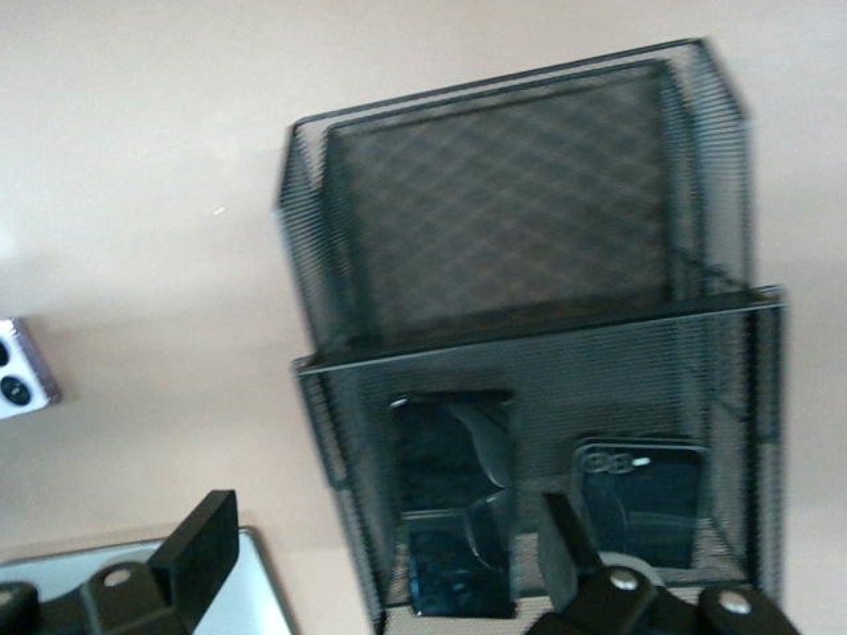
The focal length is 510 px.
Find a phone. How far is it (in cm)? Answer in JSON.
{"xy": [639, 486], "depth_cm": 29.1}
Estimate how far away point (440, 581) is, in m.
0.327
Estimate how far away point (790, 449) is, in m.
0.426
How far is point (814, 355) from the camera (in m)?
0.401
